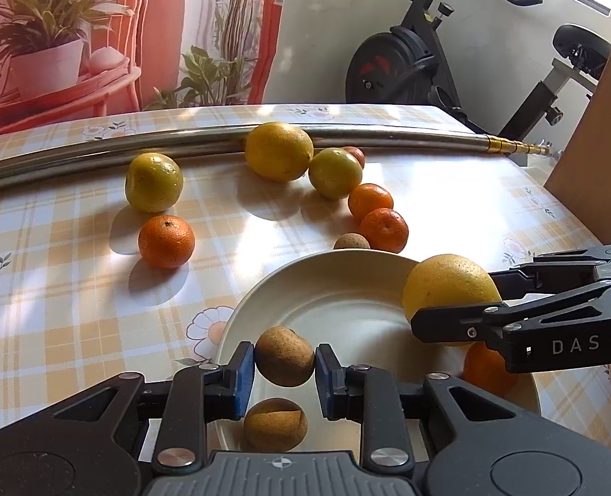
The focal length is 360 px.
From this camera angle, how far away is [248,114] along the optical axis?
44.3 cm

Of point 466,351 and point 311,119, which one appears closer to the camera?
point 466,351

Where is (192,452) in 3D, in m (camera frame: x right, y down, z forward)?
(-0.021, 0.039, 0.059)

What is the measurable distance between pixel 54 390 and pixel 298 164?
0.253 m

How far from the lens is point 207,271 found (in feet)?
0.783

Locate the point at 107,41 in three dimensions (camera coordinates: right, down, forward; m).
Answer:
(-0.355, -0.388, 0.513)

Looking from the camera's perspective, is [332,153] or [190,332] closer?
[190,332]

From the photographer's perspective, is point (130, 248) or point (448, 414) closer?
point (448, 414)

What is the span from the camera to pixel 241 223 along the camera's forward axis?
281mm

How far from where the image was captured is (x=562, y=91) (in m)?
0.788

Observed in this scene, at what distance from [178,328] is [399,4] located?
1.708 meters

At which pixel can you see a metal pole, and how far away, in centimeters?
(47,161), 25.7 centimeters

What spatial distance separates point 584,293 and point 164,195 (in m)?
0.267

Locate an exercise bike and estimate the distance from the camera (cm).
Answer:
[434, 59], 105.6 cm

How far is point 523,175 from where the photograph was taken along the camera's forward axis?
51.6cm

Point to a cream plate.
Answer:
[337, 286]

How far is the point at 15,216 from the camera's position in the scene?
23.1cm

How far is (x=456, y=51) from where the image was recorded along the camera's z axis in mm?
1227

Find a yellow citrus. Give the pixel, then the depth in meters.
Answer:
(278, 151), 0.301 meters

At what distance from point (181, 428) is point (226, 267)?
0.183 meters

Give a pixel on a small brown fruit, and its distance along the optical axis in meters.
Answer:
[284, 356], 0.138 meters

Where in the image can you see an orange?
(485, 368)

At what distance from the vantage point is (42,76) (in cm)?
43.0
